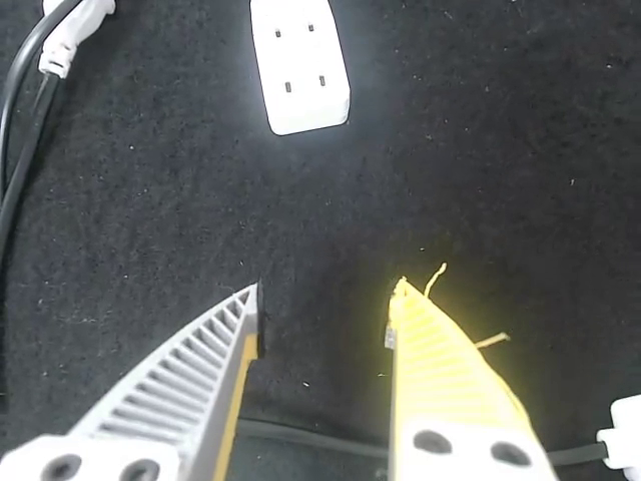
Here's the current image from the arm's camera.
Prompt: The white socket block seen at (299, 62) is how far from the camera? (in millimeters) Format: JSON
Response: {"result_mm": 156}

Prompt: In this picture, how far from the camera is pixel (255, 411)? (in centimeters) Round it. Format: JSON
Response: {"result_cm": 15}

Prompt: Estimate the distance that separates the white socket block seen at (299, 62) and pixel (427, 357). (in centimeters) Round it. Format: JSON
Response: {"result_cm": 11}

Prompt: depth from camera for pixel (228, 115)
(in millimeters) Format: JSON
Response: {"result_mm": 176}

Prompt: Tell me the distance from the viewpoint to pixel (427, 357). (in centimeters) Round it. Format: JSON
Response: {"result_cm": 10}

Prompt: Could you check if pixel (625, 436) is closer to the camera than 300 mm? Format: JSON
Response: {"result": true}

